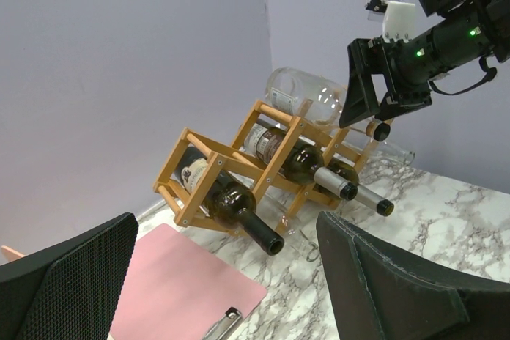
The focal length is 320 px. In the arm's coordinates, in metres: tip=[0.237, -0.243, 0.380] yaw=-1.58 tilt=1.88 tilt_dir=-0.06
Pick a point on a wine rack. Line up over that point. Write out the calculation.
Wine rack: at (228, 159)
Where the gripper would land: below the picture
Gap right in the picture ≈ -0.030 m
Gap up in the picture ≈ 0.306 m
Picture right, in the arm's axes = (cos(yaw), sin(yaw)) = (cos(-1.58), sin(-1.58)) = (-0.009, -1.000)
Picture up, in the arm's axes = (-sin(yaw), cos(yaw)) = (1.000, -0.009)
Move = gap right · picture right + gap up · picture up = -0.030 · (-0.009, -1.000) + 0.306 · (1.000, -0.009) = (0.306, 0.027) m
New position = tip + move = (0.237, -0.243) + (0.306, 0.027) = (0.543, -0.216) m
Distance to move = √(0.306² + 0.027²) = 0.307 m
Lined up already (within 0.02 m)? 0.307 ≥ 0.02, so no
